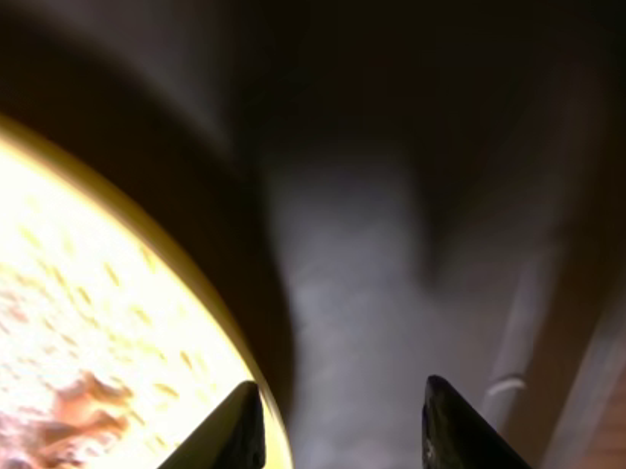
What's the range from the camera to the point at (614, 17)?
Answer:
Close to 9.4 centimetres.
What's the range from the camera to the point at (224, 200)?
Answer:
Close to 10.6 centimetres.
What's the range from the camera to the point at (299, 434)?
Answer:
Close to 13.4 centimetres.
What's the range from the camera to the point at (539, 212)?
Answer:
Close to 10.9 centimetres.
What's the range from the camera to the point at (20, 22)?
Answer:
Close to 9.3 centimetres.
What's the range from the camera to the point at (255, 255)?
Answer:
Close to 11.1 centimetres.
